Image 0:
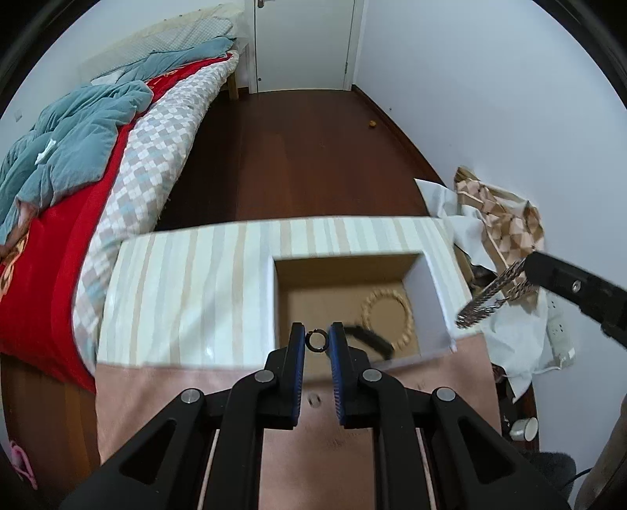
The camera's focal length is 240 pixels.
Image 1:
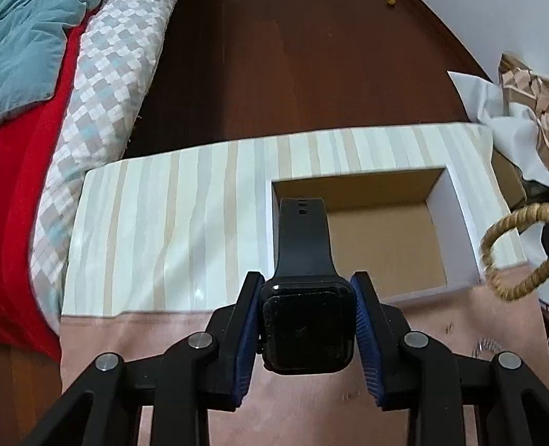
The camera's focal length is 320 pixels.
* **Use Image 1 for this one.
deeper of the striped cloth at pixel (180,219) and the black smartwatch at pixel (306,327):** striped cloth
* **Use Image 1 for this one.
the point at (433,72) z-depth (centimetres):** 102.8
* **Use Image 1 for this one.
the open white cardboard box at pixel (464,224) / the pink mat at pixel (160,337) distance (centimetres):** 32.0
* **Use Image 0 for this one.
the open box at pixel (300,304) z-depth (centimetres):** 29.4
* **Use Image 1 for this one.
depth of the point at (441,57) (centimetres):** 106.6
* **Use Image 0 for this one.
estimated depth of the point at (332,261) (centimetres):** 26.1
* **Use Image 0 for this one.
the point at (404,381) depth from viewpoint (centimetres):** 25.2
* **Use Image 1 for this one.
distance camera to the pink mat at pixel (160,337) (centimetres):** 30.4
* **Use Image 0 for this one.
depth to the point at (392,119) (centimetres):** 136.8
